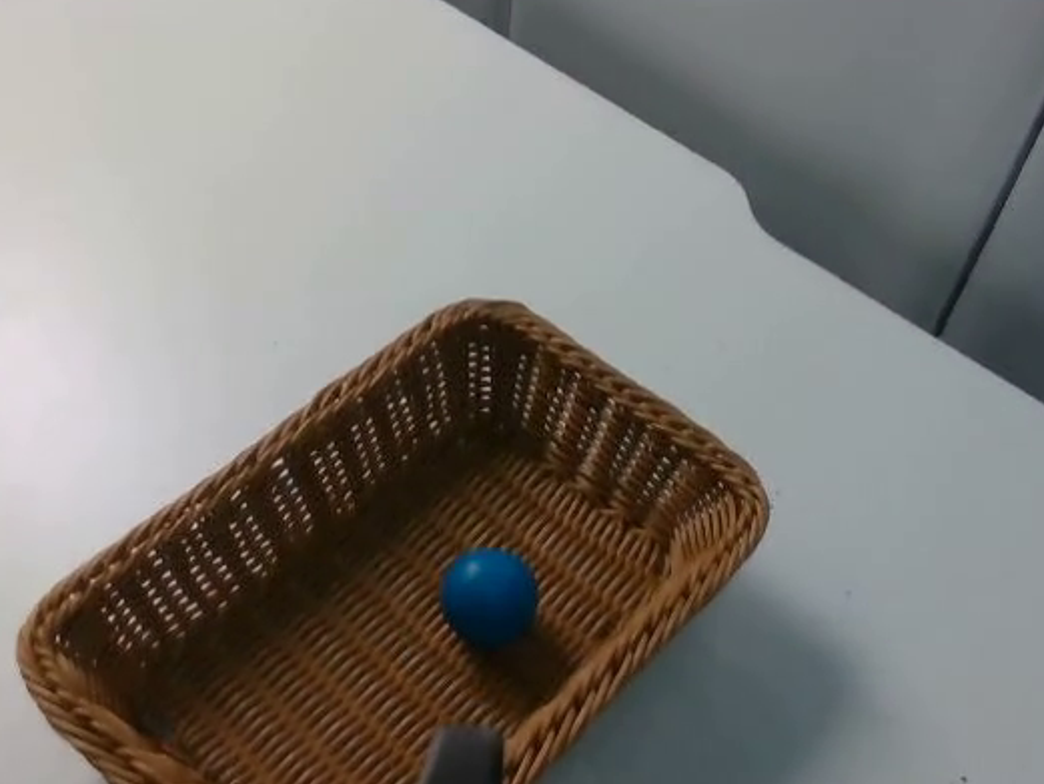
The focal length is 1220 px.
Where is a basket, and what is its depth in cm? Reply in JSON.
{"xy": [397, 612], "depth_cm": 57.0}
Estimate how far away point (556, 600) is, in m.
0.576
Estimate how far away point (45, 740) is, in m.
0.534
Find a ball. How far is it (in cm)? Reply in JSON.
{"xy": [491, 596], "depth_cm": 53.2}
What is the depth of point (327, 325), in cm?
69.5
